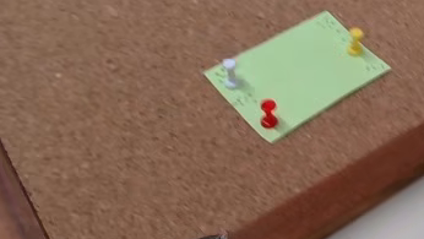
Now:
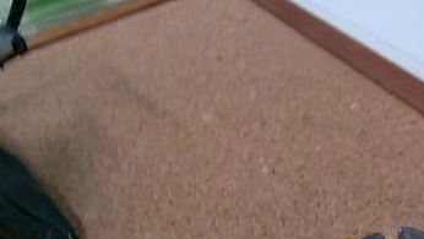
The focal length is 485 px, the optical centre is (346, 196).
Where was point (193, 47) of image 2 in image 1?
out of view
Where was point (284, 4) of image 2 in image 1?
out of view
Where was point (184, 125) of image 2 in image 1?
out of view
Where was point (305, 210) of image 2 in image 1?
out of view
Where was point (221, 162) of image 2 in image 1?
out of view
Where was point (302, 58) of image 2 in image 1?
out of view
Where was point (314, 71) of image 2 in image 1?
out of view
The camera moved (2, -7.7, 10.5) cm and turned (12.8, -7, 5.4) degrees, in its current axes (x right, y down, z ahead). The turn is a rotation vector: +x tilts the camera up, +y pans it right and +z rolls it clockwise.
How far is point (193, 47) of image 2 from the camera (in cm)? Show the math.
Match in image 1: out of view, so can't triangulate
Depth by eye ≈ 29.5 cm
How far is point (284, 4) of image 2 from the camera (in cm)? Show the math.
Match in image 1: out of view, so can't triangulate
Depth by eye ≈ 32.6 cm
